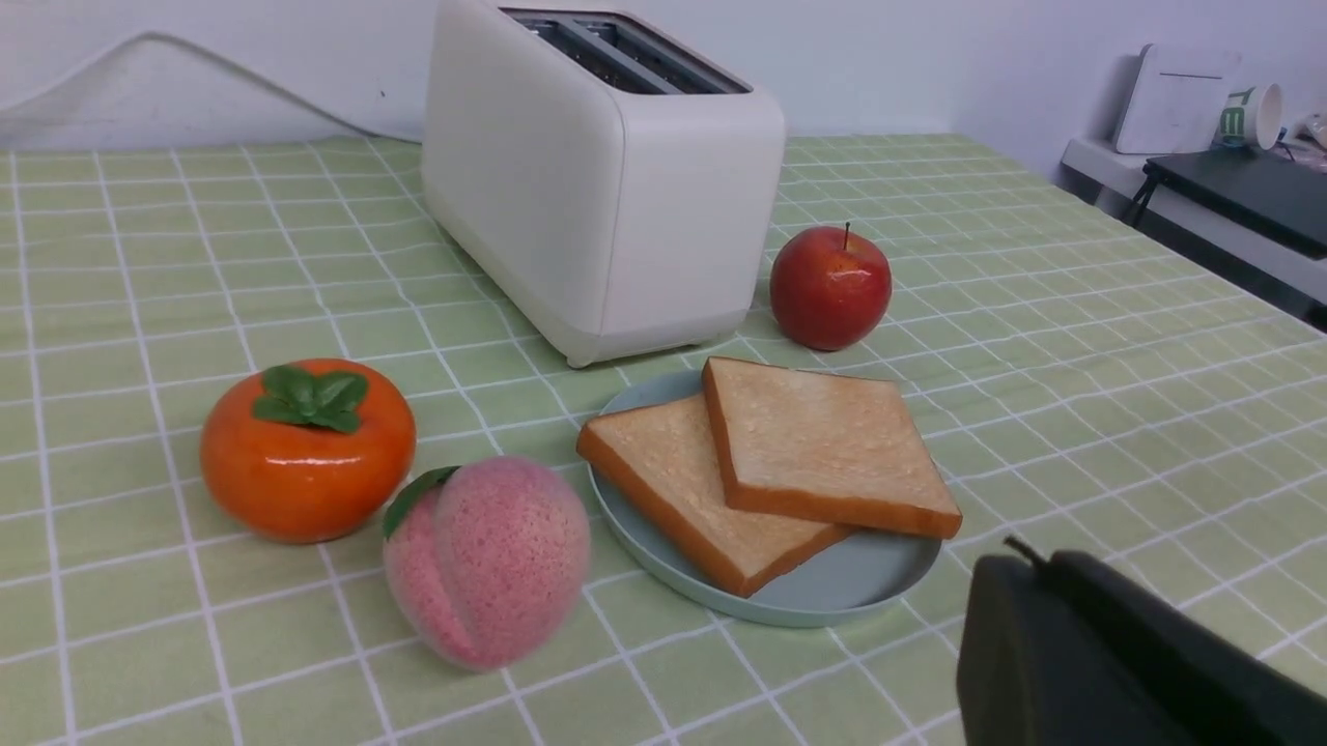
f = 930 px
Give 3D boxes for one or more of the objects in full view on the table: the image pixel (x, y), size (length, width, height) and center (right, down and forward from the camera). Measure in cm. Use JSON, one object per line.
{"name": "pink peach", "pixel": [490, 562], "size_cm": [7.1, 5.5, 7.3], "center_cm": [-6.6, 8.1, 35.7]}

